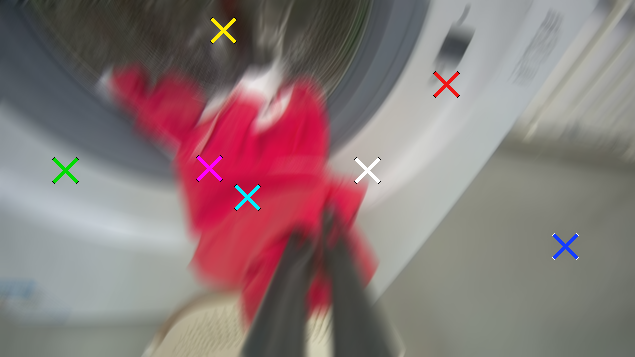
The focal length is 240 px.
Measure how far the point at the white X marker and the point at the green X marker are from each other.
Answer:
11.3 inches
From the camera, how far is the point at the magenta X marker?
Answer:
6.8 inches
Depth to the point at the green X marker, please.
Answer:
8.2 inches
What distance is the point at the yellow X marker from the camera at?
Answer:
16.2 inches
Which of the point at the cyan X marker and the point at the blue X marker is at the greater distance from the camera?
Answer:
The point at the blue X marker
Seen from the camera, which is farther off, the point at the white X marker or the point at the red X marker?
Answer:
The point at the white X marker
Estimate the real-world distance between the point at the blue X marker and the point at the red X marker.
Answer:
36.2 inches
